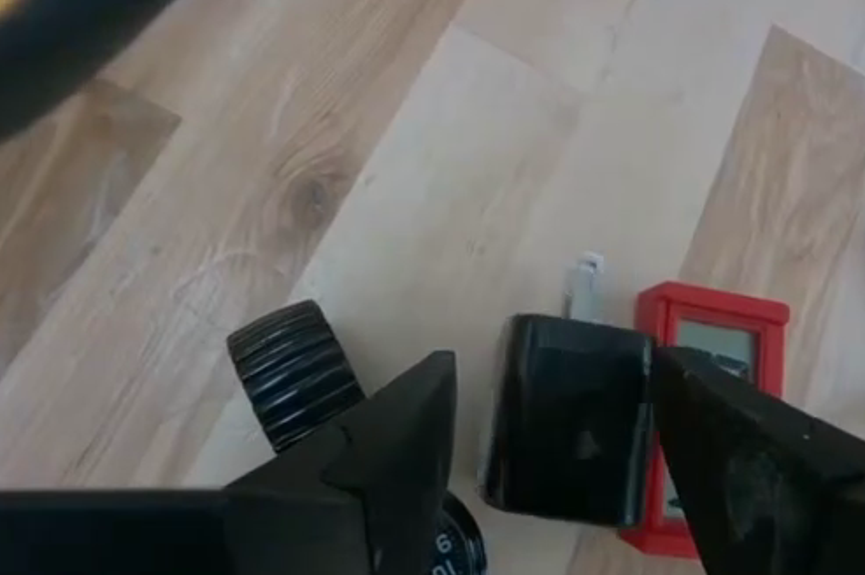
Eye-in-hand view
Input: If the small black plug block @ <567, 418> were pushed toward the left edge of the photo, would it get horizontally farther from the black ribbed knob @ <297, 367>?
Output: no
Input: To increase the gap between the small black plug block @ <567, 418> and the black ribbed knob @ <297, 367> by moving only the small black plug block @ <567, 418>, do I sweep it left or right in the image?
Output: right
